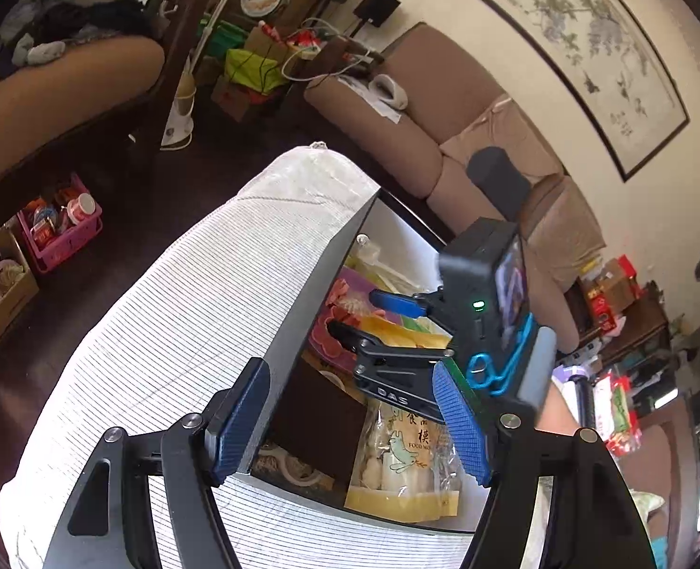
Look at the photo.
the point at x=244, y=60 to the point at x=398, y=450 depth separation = 25.8 inches
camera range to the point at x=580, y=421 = 19.1 inches
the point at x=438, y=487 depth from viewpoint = 8.5 inches
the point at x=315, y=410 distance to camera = 8.7 inches
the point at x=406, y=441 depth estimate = 8.6 inches
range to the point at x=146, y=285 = 9.1 inches
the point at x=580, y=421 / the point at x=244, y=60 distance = 64.2 inches
